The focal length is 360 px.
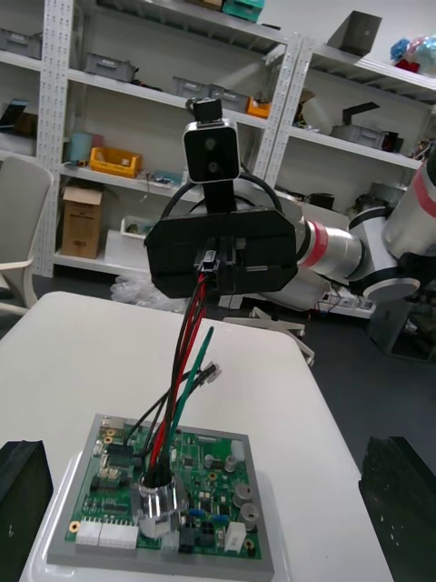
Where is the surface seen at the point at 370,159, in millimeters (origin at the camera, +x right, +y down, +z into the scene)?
(1315, -1103, 3000)

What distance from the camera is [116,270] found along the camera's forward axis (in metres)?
2.635

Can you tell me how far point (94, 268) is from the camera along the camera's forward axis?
102.33 inches

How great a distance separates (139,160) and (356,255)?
8.031 ft

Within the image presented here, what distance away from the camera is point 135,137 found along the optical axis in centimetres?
275.3

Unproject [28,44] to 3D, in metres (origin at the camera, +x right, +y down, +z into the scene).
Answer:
(-1.153, -1.521, 2.182)

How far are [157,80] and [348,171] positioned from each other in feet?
5.582

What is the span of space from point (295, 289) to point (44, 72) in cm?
207.1

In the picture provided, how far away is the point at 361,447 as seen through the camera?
5.720ft

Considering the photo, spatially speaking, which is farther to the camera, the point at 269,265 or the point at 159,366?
the point at 159,366

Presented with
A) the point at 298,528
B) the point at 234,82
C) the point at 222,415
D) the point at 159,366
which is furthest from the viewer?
the point at 234,82

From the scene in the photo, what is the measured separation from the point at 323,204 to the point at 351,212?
29.0 centimetres

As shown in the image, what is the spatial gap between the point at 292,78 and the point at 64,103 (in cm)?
150.8

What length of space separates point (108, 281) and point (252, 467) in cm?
250.4

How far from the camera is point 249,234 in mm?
271

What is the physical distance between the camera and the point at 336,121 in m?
2.837

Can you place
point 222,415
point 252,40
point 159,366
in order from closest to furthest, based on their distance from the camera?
point 222,415 → point 159,366 → point 252,40

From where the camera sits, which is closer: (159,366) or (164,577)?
(164,577)

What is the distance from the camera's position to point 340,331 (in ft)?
9.932

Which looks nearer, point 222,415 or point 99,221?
point 222,415

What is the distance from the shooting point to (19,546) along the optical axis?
0.278 feet

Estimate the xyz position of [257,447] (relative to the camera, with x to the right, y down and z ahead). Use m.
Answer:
(0.077, 0.286, 0.642)

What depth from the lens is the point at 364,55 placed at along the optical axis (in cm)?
231.1
